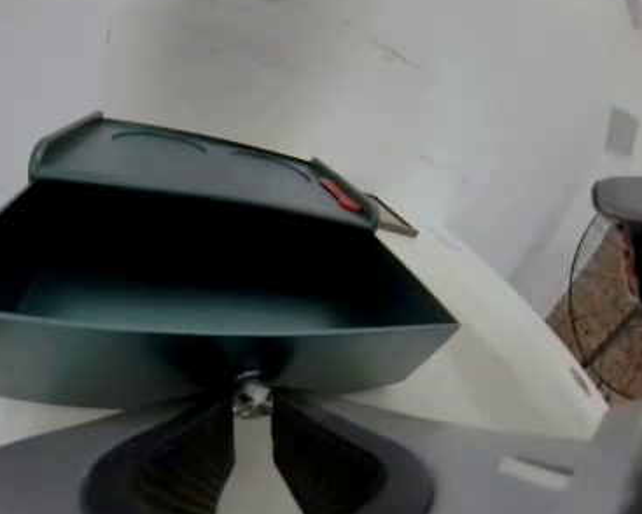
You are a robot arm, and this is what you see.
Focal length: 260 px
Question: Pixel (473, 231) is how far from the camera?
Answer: Around 87.2 cm.

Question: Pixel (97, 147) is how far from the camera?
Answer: Around 12.9 cm.

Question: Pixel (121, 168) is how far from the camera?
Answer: Around 12.2 cm.

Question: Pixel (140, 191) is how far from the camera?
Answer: Around 12.2 cm.

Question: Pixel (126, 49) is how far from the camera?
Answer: Around 25.3 cm.

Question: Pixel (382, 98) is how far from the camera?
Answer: Around 47.7 cm.

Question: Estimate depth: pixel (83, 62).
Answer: Around 22.8 cm.

